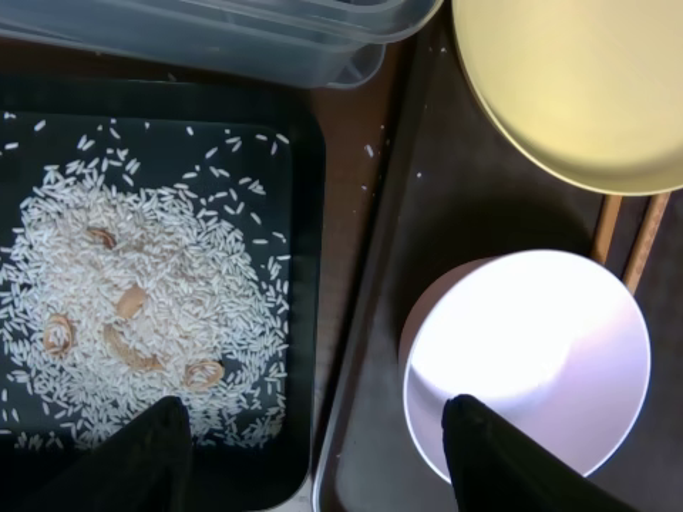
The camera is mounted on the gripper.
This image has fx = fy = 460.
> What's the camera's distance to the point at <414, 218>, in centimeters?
~24.1 cm
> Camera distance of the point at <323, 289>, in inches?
~9.4 in
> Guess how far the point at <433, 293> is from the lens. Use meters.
~0.235 m
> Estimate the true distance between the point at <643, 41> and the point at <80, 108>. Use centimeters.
~28.0 cm
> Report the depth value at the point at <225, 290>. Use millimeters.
~227 mm
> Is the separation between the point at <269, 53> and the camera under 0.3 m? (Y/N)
Y
